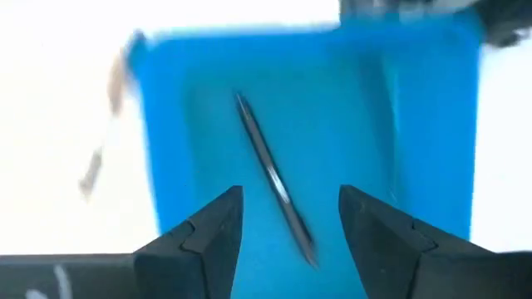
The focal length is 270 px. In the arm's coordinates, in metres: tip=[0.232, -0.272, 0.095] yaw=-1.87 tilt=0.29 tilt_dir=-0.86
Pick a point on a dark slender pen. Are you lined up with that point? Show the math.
Dark slender pen: pixel (274, 179)
Spot straight below the gripper: (261, 164)
Gap right in the image ≈ 0.010 m
Gap up in the image ≈ -0.013 m
Image right, in the arm's axes = (cos(yaw), sin(yaw)) = (cos(-1.87), sin(-1.87)) = (-0.295, -0.956)
Image up, in the arm's axes = (-sin(yaw), cos(yaw)) = (0.956, -0.295)
Move = gap right · image right + gap up · image up = 0.010 · (-0.295, -0.956) + (-0.013) · (0.956, -0.295) = (-0.015, -0.006) m
Target = tip + move = (0.232, -0.272) + (-0.015, -0.006) = (0.217, -0.278) m
Length of the move = √((-0.015)² + (-0.006)²) = 0.016 m
Lined up (within 0.02 m)? 0.016 < 0.02, so yes
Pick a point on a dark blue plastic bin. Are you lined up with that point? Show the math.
Dark blue plastic bin: pixel (333, 116)
Spot straight below the gripper: (261, 164)
Gap right in the image ≈ 0.058 m
Gap up in the image ≈ 0.037 m
Image right, in the arm's axes = (cos(yaw), sin(yaw)) = (cos(-1.87), sin(-1.87)) = (-0.295, -0.956)
Image up, in the arm's axes = (-sin(yaw), cos(yaw)) = (0.956, -0.295)
Move = gap right · image right + gap up · image up = 0.058 · (-0.295, -0.956) + 0.037 · (0.956, -0.295) = (0.018, -0.066) m
Target = tip + move = (0.232, -0.272) + (0.018, -0.066) = (0.250, -0.338) m
Length of the move = √(0.018² + (-0.066)²) = 0.068 m
Lined up (within 0.02 m)? 0.068 ≥ 0.02, so no
